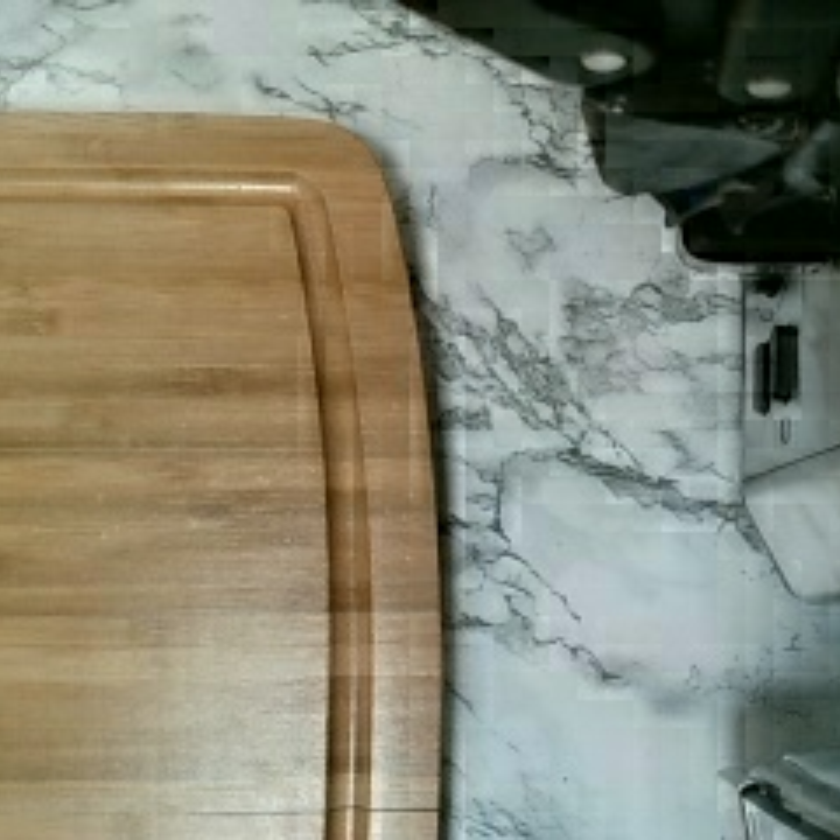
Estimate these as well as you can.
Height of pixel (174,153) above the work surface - 1.8 cm
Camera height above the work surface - 27.7 cm
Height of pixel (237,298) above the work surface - 1.8 cm
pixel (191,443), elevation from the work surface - 1.9 cm
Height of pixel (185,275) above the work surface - 1.8 cm
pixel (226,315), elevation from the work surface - 1.8 cm
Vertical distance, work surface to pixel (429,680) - 1.8 cm
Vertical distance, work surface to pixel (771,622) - 0.0 cm
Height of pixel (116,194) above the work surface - 1.8 cm
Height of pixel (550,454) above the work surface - 0.0 cm
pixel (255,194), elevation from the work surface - 1.7 cm
